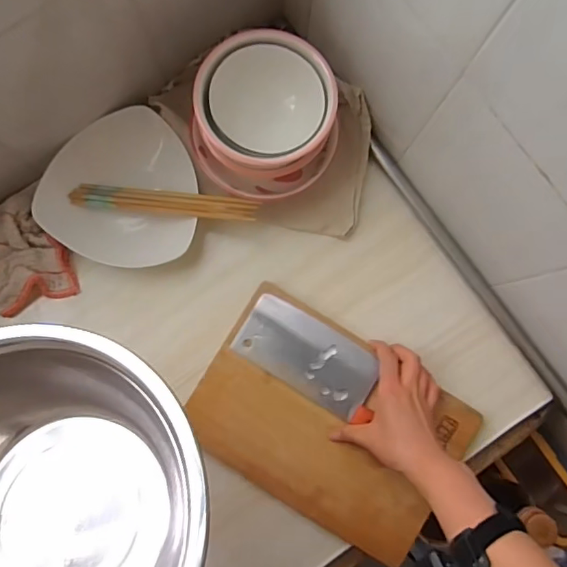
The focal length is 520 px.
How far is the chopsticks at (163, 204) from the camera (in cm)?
64.1
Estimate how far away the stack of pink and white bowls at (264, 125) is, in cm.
60.5
